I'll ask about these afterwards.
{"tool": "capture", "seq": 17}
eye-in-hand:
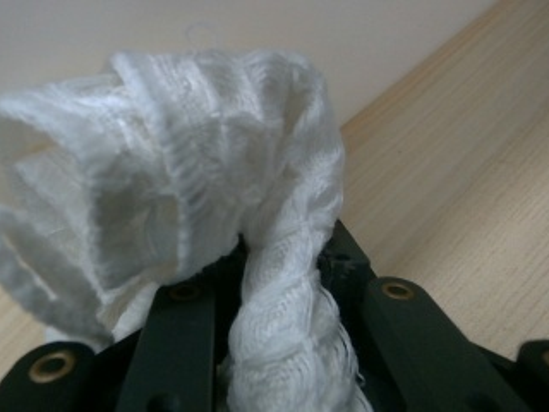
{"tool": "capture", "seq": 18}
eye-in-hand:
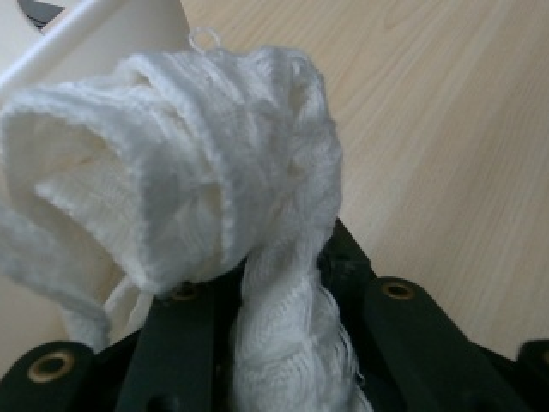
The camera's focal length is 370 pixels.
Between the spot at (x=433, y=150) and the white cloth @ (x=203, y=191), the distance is 6.9 inches.
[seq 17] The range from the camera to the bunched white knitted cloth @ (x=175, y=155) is 2.4 inches.
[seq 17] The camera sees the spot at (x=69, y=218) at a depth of 2.5 inches.
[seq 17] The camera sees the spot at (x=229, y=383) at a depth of 2.6 inches.
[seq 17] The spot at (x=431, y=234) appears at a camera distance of 5.1 inches.
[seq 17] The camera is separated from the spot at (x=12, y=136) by 2.4 inches.
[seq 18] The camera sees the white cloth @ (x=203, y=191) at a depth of 2.5 inches.
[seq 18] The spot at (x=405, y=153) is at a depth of 8.2 inches.
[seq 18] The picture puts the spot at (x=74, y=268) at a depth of 3.0 inches.
